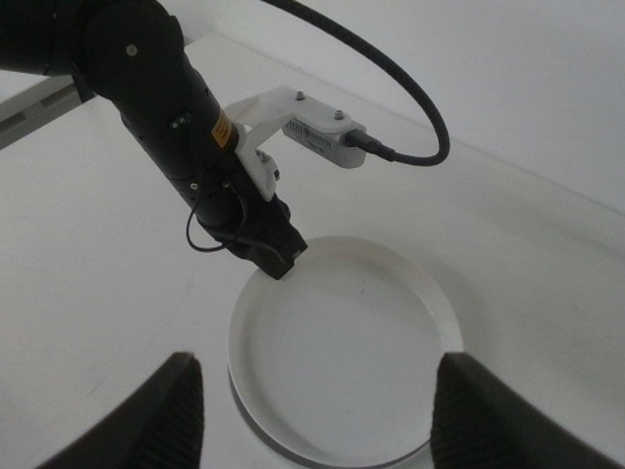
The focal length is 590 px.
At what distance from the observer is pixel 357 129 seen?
1.359 feet

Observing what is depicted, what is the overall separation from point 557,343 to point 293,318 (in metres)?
0.226

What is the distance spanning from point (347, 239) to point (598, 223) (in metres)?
0.259

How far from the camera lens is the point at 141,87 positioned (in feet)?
1.033

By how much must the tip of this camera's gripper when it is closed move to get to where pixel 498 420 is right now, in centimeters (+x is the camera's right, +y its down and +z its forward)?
(2.6, -0.4, -3.0)

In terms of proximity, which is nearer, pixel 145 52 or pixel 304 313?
pixel 145 52

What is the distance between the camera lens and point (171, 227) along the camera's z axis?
24.06 inches

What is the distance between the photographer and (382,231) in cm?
60.9

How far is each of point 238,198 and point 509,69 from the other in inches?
13.89

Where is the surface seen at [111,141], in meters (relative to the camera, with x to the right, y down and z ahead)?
(-0.245, -0.113, 0.710)

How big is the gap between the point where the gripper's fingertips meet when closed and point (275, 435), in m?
0.341

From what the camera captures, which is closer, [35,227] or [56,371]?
[56,371]

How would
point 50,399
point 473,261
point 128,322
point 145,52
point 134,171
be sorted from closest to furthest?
point 145,52, point 50,399, point 128,322, point 473,261, point 134,171

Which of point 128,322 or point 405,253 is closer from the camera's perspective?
point 128,322

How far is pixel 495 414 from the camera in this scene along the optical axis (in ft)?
0.297

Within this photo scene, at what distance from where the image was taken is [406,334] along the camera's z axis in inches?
20.11

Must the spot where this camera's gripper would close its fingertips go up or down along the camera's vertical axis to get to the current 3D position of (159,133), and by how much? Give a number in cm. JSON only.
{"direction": "up", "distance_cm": 9.0}

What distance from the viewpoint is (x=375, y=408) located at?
1.526ft

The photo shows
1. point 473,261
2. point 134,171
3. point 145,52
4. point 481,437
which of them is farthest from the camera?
point 134,171

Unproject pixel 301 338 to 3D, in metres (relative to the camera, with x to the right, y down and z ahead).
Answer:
(-0.010, 0.089, 0.509)

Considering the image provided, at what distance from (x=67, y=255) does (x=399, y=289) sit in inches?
12.98

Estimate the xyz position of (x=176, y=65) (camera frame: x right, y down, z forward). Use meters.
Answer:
(-0.075, -0.093, 0.323)

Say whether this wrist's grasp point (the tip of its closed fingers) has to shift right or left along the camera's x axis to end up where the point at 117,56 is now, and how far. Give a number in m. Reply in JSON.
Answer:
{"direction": "left", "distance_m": 0.101}

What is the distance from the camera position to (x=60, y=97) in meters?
0.847

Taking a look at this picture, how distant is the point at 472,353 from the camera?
50.8cm

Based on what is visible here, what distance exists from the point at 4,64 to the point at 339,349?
0.333m

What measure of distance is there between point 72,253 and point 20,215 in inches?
3.69
